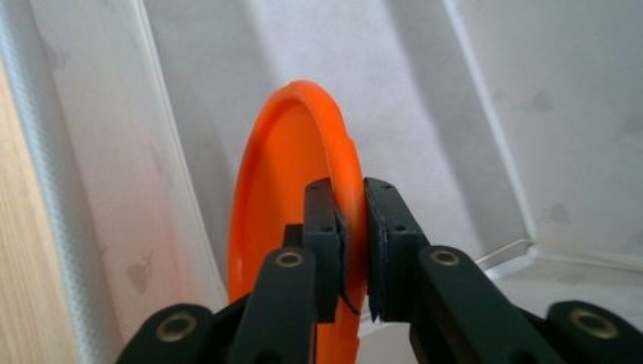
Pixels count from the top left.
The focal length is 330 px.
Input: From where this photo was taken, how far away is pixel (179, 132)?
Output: Approx. 25.9 cm
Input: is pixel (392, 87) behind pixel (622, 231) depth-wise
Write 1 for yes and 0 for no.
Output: 1
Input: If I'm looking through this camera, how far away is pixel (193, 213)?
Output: Approx. 25.4 cm
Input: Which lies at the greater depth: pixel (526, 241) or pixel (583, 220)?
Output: Pixel (526, 241)
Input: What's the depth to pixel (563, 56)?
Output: Approx. 23.2 cm
